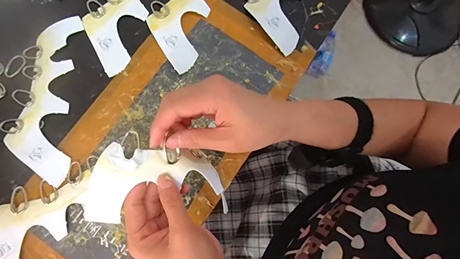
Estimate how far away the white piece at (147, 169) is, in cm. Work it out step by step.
Endpoints: (82, 201), (223, 187)
True size ≈ 14.6 cm
Size in pixels = √((223 − 82)² + (201 − 187)²) = 142 px
Focal length ≈ 280 px
Depth = focal length × true size / size in pixels = 280 × 14.6 / 142 = 28.8 cm
